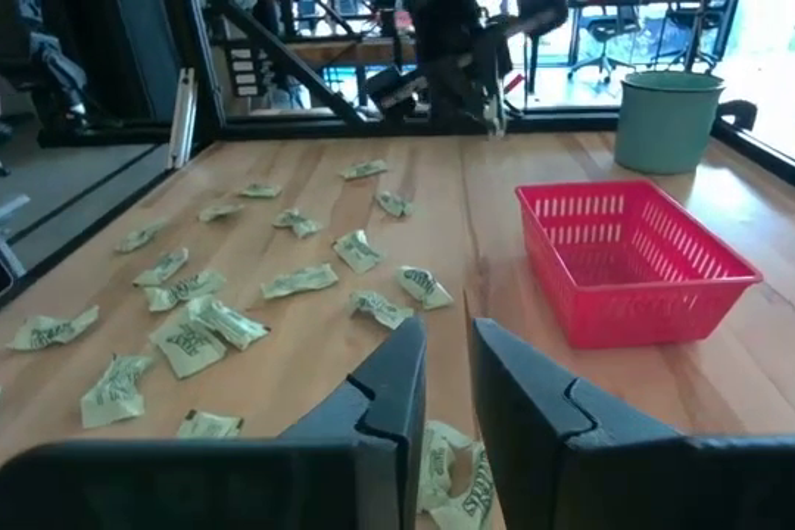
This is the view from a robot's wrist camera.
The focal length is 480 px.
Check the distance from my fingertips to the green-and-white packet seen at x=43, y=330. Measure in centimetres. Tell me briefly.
roughly 35.5 centimetres
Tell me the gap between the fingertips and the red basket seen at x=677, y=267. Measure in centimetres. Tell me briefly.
29.5 centimetres away.
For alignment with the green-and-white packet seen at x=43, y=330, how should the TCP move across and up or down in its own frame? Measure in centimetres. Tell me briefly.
Shift 27.2 centimetres to the left and 10.7 centimetres down.
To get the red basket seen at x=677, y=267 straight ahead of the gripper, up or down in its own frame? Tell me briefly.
Go down.
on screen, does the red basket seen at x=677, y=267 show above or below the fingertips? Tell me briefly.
The red basket seen at x=677, y=267 appears above the fingertips in the picture.
